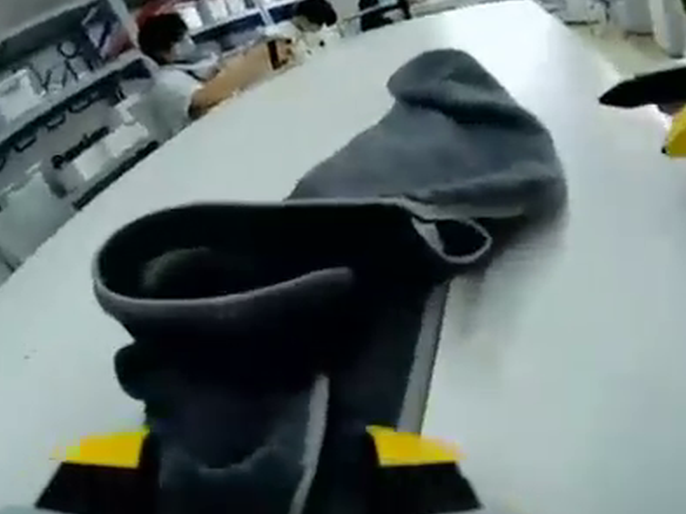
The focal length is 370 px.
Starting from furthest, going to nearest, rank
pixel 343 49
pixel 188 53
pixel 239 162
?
pixel 188 53 → pixel 343 49 → pixel 239 162

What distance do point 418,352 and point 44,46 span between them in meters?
3.133

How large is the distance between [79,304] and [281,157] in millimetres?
319

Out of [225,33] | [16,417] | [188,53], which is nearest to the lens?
[16,417]

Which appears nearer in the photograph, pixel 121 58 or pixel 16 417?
pixel 16 417

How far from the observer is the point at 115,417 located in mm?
195

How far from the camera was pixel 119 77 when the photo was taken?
2318mm

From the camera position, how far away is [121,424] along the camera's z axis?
189 mm

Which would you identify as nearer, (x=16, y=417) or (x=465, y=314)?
(x=465, y=314)

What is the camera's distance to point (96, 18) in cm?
197.7

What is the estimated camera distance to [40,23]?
1.310 metres

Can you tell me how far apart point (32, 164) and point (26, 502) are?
2.621m

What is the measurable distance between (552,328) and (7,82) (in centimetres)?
225.4

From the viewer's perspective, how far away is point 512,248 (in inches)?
8.04

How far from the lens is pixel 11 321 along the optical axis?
417mm

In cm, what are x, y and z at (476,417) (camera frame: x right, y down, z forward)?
(5.9, 6.6, 13.8)

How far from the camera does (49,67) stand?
178.7cm

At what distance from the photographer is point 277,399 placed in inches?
6.25

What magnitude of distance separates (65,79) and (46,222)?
1691 mm

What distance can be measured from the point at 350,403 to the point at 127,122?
7.958 ft

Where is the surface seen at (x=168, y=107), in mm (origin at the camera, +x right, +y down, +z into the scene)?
(-740, -669, 1380)

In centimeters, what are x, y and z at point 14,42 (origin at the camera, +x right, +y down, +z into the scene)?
(-190.5, -137.5, 125.5)

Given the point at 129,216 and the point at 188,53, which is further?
the point at 188,53
